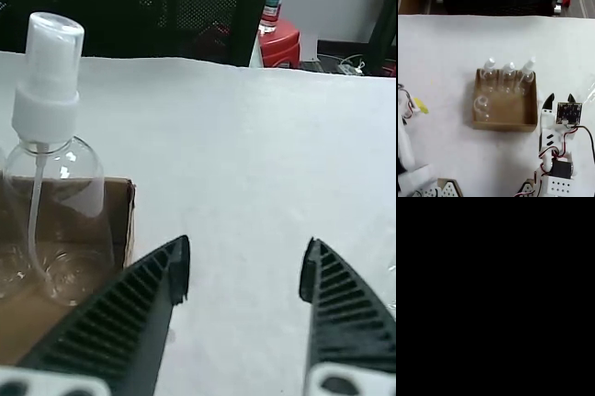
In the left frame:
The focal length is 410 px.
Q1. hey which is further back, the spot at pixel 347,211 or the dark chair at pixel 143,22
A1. the dark chair at pixel 143,22

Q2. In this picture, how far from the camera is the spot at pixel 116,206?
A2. 0.232 m

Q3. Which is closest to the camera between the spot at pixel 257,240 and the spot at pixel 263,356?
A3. the spot at pixel 263,356

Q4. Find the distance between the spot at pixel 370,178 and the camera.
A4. 0.330 m

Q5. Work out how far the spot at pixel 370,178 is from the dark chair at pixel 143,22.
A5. 0.331 m

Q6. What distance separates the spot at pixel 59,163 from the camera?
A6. 0.161 m

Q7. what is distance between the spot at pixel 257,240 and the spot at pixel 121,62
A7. 0.254 m

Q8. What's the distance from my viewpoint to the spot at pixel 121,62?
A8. 0.427 m

